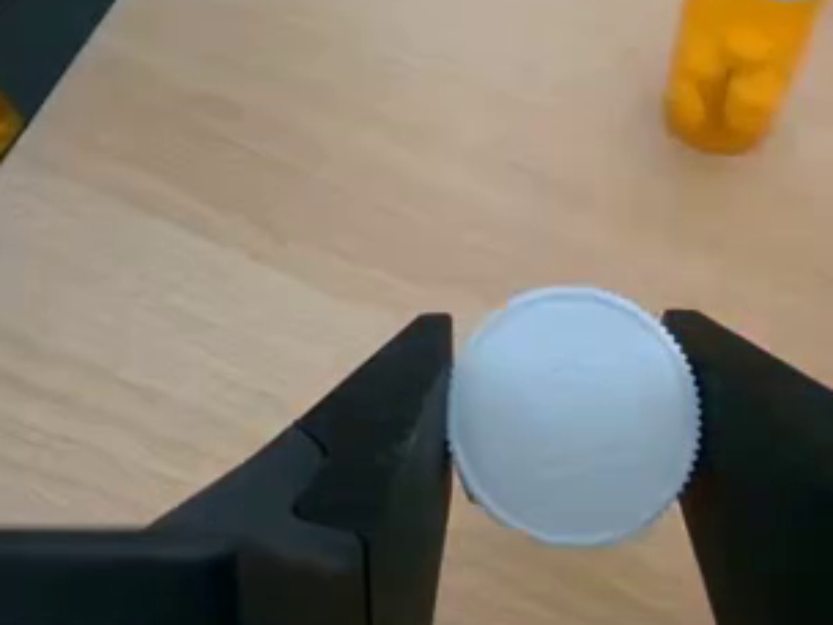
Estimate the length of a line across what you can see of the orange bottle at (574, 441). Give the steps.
Real span: about 2.5 cm
Opposite edges: (574, 289), (574, 544)
Span in pixels = 544 - 289 = 255 px
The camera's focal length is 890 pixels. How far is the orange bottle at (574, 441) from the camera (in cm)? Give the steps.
Depth = focal length * real span / span in pixels = 890 * 2.5 / 255 = 8.7 cm
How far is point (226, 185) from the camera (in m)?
0.183
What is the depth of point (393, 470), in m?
0.067
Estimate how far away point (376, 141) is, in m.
0.184
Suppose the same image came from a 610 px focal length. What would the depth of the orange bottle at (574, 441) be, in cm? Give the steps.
Depth = focal length * real span / span in pixels = 610 * 2.5 / 255 = 6.0 cm
